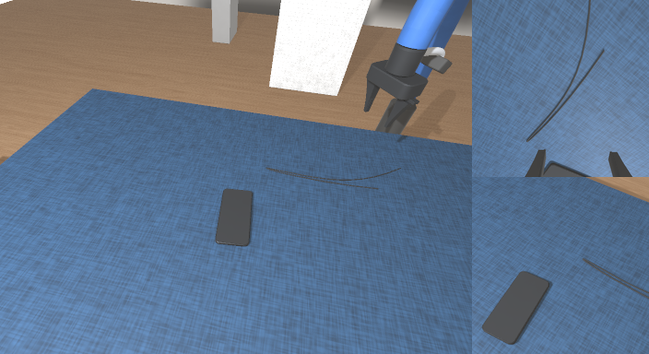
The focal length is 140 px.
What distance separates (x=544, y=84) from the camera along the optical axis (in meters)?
0.310

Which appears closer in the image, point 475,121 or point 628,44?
point 628,44

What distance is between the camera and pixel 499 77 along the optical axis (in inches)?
12.23

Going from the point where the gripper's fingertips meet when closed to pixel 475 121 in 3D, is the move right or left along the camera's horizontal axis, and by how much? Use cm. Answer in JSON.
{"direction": "left", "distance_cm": 22.9}

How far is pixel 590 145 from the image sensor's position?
374mm

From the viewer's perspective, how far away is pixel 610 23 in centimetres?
25.3

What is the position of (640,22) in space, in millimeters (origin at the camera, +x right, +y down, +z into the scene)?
(146, -120, 249)

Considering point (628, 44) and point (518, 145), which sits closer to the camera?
point (628, 44)

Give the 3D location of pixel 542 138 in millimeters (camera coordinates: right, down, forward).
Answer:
(-47, 132, 373)

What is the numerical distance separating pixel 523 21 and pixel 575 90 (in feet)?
0.554

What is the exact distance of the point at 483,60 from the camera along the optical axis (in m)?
0.297

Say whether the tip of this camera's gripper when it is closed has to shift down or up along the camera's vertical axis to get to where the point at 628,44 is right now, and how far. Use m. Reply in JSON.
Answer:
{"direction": "up", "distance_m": 0.143}

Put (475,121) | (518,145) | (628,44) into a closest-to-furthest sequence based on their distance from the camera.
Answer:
(628,44) → (475,121) → (518,145)

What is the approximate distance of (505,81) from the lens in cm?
31.3

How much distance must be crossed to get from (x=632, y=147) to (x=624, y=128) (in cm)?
7.1

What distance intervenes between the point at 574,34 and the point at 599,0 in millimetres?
70

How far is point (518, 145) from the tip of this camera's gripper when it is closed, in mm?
312

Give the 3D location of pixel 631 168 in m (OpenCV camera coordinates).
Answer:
(0.208, 0.235, 0.401)

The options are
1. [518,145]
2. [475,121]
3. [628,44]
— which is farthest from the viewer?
[518,145]

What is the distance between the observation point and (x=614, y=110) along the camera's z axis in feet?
1.070

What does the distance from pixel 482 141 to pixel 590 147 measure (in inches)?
11.50

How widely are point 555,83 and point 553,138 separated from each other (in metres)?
0.154

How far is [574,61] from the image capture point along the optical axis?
285 mm

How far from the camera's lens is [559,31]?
26.5 centimetres

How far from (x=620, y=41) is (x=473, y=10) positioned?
0.277 meters
